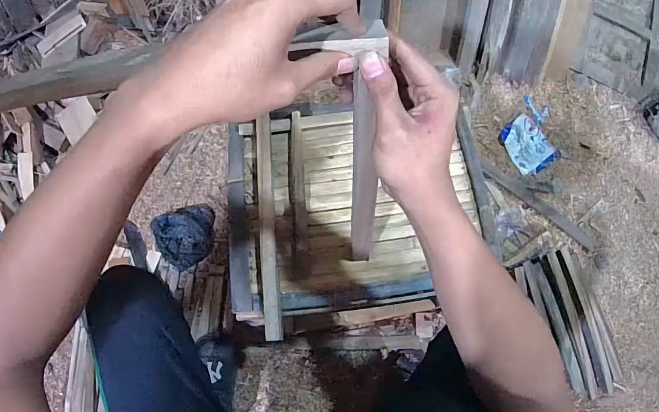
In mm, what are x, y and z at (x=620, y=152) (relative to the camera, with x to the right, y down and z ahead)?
(856, -124, 939)

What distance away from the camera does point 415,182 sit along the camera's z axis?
300 mm

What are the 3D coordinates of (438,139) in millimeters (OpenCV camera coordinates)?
(82, -48, 290)

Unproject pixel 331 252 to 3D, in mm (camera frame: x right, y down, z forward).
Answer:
(3, 67, 581)

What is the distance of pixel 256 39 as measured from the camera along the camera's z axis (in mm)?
204

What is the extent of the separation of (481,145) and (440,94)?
2.606ft

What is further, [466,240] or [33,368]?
[466,240]

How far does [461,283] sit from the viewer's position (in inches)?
12.72

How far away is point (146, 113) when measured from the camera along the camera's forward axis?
0.203 m

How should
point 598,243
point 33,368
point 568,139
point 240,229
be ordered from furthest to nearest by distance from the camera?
point 568,139 → point 598,243 → point 240,229 → point 33,368

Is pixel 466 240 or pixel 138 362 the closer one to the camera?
pixel 466 240

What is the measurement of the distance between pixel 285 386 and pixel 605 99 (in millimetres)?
1227

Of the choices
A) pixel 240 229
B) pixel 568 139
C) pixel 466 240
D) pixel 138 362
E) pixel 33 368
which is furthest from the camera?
pixel 568 139

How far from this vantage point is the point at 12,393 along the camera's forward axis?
183 millimetres

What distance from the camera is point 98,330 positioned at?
41.2 centimetres

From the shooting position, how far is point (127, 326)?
42.3 centimetres

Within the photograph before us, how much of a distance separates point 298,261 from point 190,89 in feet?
1.315

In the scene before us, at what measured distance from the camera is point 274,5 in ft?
0.655

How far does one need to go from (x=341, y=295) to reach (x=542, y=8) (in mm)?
926

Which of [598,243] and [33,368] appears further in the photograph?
[598,243]

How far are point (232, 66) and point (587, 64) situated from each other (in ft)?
4.319

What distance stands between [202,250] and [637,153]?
1.256m

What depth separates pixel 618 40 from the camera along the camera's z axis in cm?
102.6
